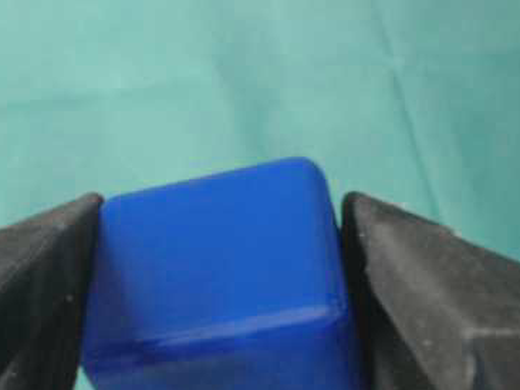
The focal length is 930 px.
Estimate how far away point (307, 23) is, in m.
0.484
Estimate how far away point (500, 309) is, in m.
0.094
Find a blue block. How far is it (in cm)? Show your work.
Pixel: (220, 345)
Endpoints: (83, 357), (348, 307)
Span in the image = √((348 - 83)² + (357 - 307)²) = 270 px
Physical span ≈ 3.6 cm
Depth = focal length × physical span / span in the image = 930 × 3.6 / 270 = 12.4 cm
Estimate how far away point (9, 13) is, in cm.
48.3
